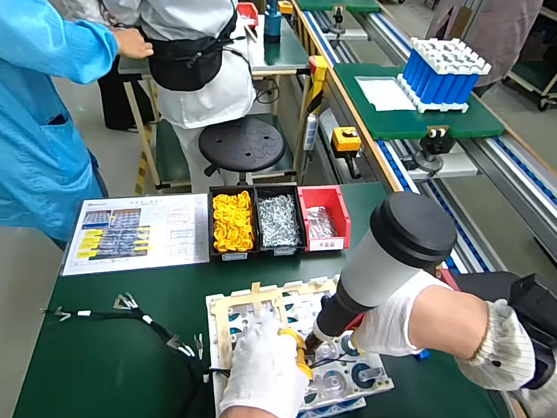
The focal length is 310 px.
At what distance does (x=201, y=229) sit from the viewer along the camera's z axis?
0.757m

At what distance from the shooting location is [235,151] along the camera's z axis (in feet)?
3.777

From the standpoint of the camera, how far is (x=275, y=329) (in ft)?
1.352

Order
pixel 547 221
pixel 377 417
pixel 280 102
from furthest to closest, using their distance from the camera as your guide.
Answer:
pixel 280 102, pixel 547 221, pixel 377 417

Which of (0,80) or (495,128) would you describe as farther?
(495,128)

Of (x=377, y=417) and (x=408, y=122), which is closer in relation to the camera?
(x=377, y=417)

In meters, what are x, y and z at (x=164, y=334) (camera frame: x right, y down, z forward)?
(-0.209, 0.232, 0.573)

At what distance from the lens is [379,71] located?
1.256 meters

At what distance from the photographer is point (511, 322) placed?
0.898ft

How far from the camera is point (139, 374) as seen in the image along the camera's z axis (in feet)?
1.764

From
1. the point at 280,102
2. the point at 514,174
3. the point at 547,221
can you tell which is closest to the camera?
the point at 547,221

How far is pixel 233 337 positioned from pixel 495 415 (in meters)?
0.472

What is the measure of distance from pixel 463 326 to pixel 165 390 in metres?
0.474

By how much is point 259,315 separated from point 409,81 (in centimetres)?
105.0

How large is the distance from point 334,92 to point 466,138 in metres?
0.524

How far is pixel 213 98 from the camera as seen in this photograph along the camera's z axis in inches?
44.11

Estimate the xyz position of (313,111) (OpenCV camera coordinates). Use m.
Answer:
(0.162, -0.442, 1.453)

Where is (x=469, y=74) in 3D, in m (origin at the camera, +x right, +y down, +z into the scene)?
(0.620, -0.434, 1.034)

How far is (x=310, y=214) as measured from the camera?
80.7cm

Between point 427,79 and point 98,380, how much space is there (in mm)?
1198

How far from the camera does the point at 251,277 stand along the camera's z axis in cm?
69.7

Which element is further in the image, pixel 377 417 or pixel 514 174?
pixel 514 174

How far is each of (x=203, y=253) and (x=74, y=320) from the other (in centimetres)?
26.4
